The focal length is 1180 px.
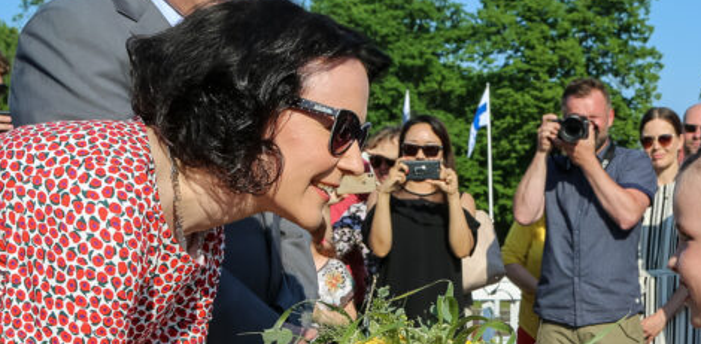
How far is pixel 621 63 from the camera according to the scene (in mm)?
45179

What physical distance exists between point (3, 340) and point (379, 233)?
4902 millimetres

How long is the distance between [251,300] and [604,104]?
14.7ft

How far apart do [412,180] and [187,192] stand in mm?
4834

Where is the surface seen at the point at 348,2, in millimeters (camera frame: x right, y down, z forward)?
(-63, -6984, 49540)

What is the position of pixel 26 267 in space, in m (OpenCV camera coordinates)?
(-0.51, 0.15, 1.89)

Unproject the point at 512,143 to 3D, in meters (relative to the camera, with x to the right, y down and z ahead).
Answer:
(5.98, -1.04, 43.56)

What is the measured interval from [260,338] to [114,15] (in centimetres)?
83

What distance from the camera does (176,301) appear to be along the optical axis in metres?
2.30

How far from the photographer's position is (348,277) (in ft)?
14.7

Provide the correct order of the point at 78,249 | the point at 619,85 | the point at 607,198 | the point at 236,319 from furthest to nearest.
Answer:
1. the point at 619,85
2. the point at 607,198
3. the point at 236,319
4. the point at 78,249

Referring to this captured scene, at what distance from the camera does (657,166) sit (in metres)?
8.14

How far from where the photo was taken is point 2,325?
1.90 m

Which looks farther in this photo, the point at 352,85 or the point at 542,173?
the point at 542,173

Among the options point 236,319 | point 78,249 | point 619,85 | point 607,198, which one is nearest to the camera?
point 78,249

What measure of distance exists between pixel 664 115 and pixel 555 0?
125 feet

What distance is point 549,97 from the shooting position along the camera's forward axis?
43.9 m

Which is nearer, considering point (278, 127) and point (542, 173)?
point (278, 127)

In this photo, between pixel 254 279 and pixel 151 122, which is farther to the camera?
pixel 254 279

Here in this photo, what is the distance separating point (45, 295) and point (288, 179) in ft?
1.62

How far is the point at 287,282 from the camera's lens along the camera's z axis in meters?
3.76

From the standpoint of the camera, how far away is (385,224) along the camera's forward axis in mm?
6753

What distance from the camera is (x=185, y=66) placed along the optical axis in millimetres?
2088
